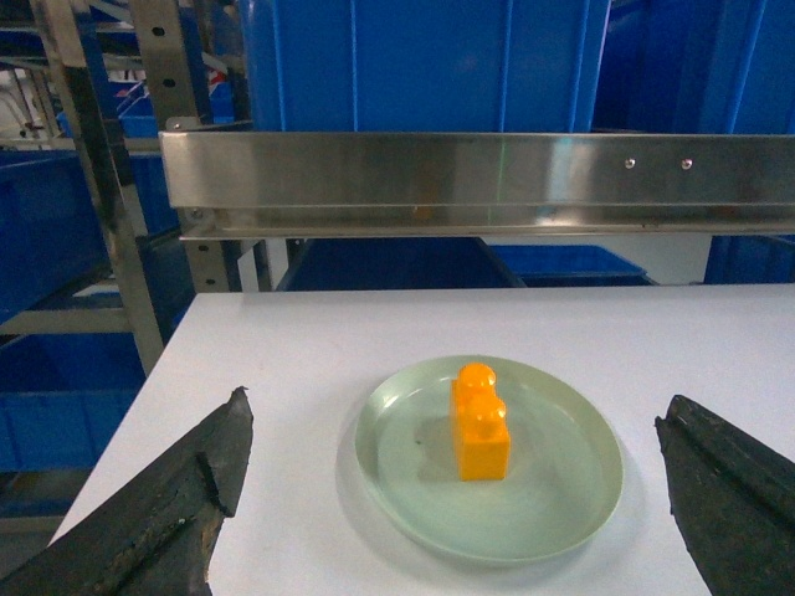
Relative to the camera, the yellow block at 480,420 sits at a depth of 31 centimetres.
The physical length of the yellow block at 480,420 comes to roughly 8 centimetres.
